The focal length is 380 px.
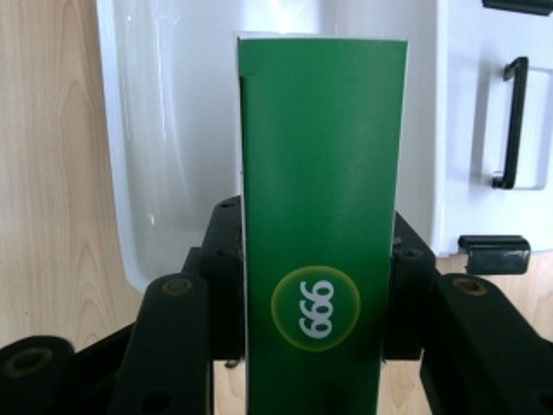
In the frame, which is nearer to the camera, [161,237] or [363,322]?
[363,322]

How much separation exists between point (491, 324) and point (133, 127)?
0.935ft

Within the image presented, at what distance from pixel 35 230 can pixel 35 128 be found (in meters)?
0.079

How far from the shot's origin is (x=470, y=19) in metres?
0.314

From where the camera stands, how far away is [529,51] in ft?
1.077

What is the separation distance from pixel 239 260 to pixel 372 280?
27mm

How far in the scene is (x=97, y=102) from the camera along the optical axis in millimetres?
288

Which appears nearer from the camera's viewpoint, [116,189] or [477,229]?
[116,189]

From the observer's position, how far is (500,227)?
0.345m

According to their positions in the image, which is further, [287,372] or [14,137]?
[14,137]

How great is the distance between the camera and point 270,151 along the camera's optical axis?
69mm

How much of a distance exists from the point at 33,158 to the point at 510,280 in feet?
1.496

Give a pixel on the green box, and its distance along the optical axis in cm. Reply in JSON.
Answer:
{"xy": [320, 215], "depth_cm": 7.2}

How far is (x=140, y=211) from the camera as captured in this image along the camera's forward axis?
11.95 inches

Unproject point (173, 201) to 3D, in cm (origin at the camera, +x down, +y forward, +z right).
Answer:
(-0.5, 30.8, -8.5)

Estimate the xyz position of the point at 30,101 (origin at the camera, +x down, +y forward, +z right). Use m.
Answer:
(-0.080, 0.279, -0.186)

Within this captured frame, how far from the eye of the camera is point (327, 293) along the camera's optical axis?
75 millimetres

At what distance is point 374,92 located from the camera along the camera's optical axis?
66 mm
